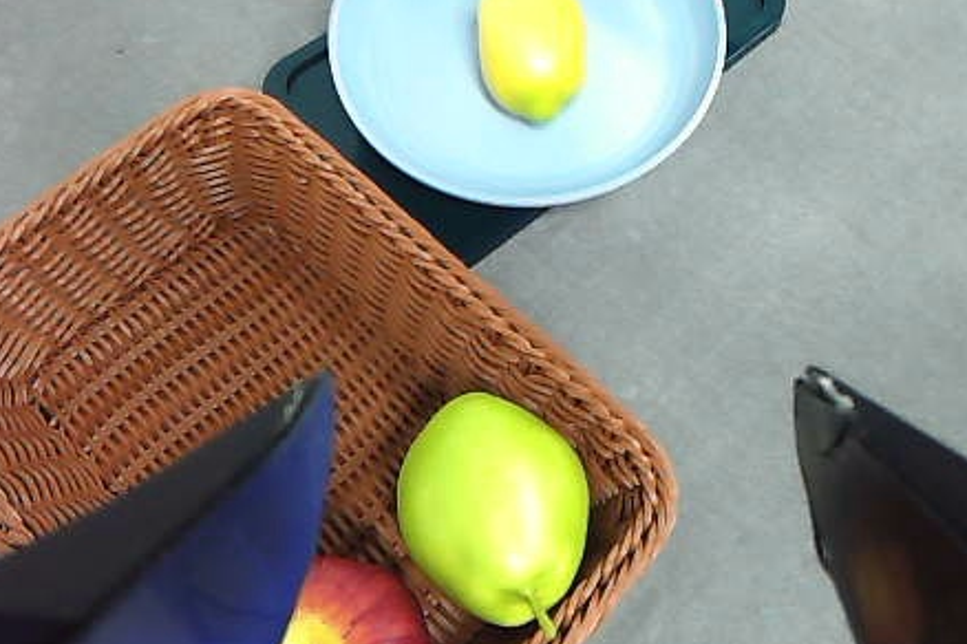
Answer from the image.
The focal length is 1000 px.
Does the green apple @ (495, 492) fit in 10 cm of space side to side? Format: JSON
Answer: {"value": true}
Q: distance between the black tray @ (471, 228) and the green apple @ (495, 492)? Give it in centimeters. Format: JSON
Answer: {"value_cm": 17.2}
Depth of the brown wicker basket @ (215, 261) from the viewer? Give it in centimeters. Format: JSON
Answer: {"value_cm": 48.7}
